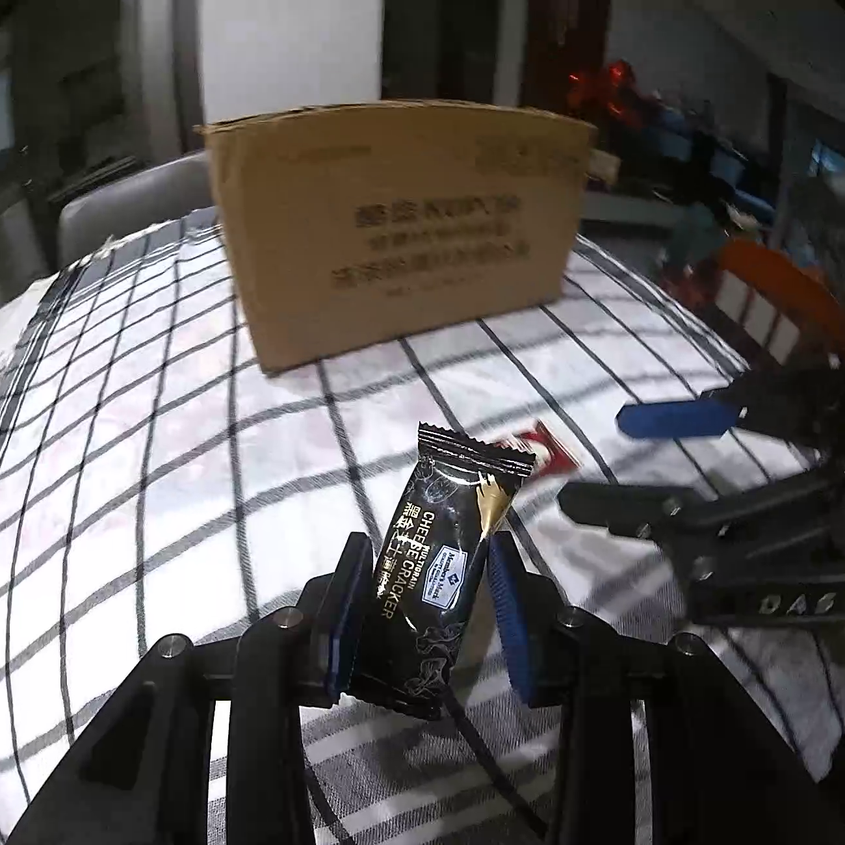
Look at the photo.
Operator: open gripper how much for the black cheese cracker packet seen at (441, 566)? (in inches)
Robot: 1.2 inches.
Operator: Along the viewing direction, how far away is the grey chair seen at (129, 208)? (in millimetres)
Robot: 463 millimetres.
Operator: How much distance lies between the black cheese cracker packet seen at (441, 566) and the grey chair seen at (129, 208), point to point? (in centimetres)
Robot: 77.9 centimetres.
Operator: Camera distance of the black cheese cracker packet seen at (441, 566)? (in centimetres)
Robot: 11.5 centimetres.
